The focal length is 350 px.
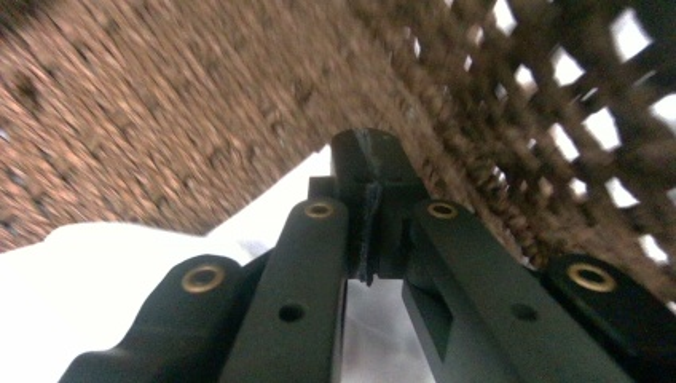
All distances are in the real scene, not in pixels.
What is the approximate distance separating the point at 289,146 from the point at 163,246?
0.050 m

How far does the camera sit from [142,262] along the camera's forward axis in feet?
0.348

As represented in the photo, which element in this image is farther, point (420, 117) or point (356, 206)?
point (420, 117)

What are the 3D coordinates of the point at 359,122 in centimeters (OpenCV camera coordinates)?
(0.7, -2.3, 11.4)

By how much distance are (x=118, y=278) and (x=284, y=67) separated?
3.29 inches

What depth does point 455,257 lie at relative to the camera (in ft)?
0.214

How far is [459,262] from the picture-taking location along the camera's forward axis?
0.210ft

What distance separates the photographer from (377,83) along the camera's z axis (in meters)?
0.114

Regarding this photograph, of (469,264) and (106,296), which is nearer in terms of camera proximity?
(469,264)

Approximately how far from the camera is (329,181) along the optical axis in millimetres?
92

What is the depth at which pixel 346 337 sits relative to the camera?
4.34 inches

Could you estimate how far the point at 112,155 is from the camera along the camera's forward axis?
0.109 meters

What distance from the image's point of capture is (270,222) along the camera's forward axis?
0.110 m

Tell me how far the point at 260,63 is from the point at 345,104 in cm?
3.0

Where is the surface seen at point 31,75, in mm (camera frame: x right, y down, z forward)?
(-97, -37, 108)

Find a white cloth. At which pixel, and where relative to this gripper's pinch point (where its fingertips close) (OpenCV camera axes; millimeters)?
[98,280], offset (-78, 32, -3)

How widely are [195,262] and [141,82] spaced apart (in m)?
0.074
